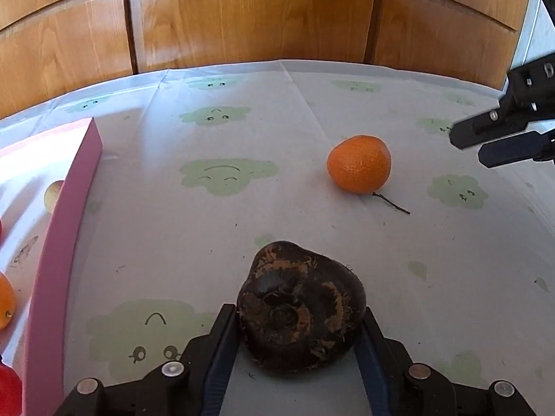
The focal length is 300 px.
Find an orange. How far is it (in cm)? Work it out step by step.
Position in the image: (360, 163)
Edges: (343, 141), (378, 188)
Size in the image = √((378 - 343)² + (188 - 141)²) = 59 px
Physical size ≈ 3.7 cm
Depth = focal length · physical size / size in the image = 300 · 3.7 / 59 = 18.8 cm
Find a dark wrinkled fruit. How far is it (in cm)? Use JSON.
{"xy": [301, 304], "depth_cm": 9.9}
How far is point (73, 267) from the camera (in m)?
0.13
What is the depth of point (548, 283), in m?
0.15
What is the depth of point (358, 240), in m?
0.17
